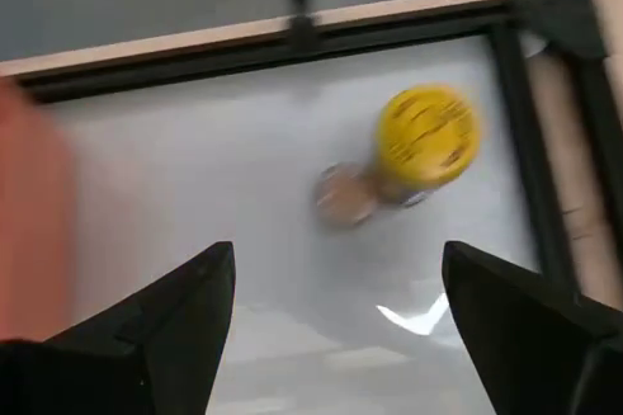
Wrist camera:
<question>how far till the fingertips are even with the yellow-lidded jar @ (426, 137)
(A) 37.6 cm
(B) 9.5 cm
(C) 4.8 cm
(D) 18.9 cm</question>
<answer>B</answer>
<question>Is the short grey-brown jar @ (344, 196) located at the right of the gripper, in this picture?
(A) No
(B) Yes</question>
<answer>B</answer>
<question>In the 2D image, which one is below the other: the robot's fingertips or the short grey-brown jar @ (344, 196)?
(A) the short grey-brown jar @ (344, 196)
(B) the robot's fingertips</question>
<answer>B</answer>
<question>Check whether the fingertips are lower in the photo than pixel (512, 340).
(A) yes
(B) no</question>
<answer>B</answer>
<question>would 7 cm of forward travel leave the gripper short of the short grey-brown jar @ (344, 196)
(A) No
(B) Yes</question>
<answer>B</answer>
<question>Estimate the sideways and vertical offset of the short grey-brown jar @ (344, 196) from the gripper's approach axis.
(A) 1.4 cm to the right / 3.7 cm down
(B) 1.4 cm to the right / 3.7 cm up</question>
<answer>A</answer>
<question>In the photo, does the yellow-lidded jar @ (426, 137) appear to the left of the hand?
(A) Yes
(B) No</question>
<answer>B</answer>
